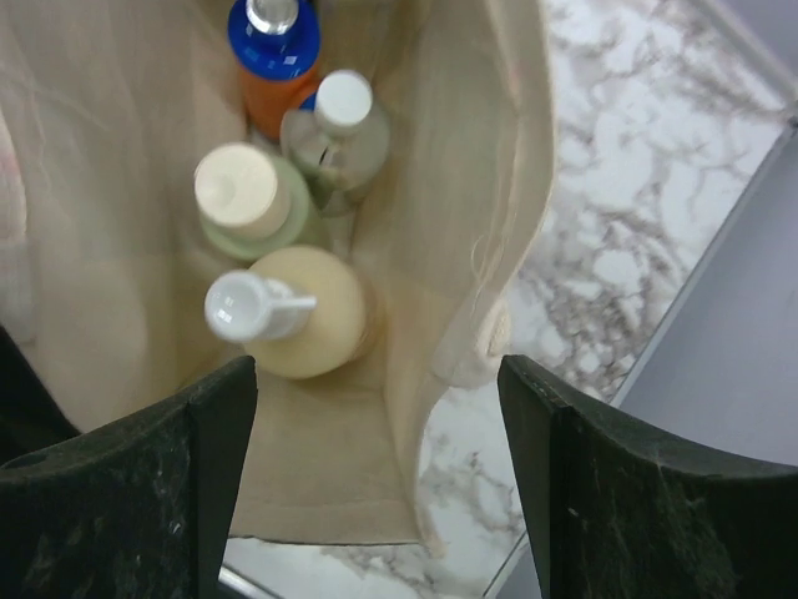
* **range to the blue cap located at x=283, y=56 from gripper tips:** 223 mm
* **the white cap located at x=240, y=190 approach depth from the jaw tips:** 142 mm
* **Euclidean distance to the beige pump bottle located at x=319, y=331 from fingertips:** 143 mm
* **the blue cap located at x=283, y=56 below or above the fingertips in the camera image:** above
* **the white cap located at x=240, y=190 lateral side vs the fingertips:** left
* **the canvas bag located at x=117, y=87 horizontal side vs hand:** left
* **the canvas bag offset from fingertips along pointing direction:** 177 mm
